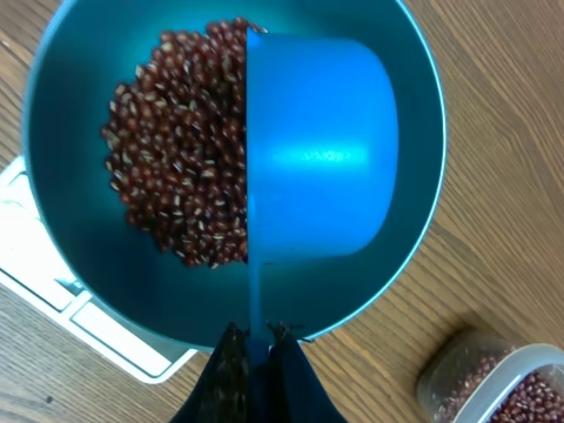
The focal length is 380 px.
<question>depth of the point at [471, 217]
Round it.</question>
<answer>31 centimetres</answer>
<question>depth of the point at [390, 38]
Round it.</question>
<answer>17 centimetres</answer>
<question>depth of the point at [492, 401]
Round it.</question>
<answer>25 centimetres</answer>
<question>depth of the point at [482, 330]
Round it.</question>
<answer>34 centimetres</answer>
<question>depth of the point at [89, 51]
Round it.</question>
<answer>15 centimetres</answer>
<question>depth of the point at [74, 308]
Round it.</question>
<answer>22 centimetres</answer>
